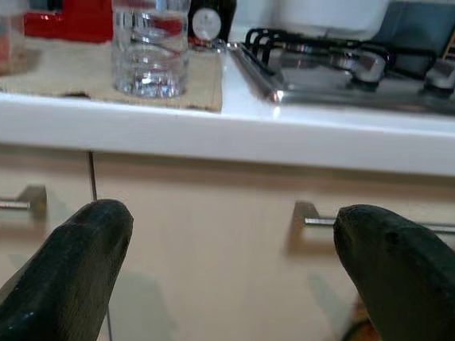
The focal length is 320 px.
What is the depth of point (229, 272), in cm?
33.4
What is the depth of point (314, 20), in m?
0.526
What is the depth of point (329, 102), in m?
0.283
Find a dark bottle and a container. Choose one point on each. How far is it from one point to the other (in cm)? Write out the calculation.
Dark bottle: at (211, 16), depth ≈ 60.6 cm
Container: at (149, 27), depth ≈ 23.3 cm
Gap in the image plane ≈ 21.3 cm
Depth gap = 60.6 − 23.3 = 37.3 cm
Distance = √(gap in the image plane² + depth gap²) = √(21.3² + 37.3²) = 43.0 cm
